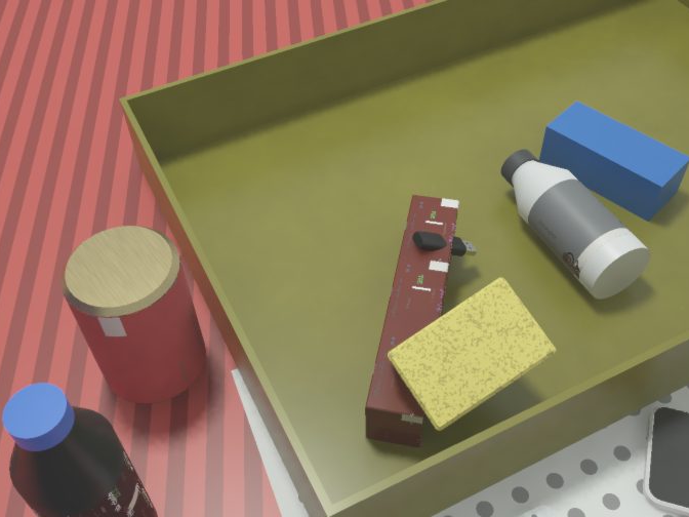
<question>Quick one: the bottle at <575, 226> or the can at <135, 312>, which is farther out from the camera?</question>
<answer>the bottle</answer>
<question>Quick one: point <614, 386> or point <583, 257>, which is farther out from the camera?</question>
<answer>point <583, 257></answer>
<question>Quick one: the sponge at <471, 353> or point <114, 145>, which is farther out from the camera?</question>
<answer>point <114, 145></answer>
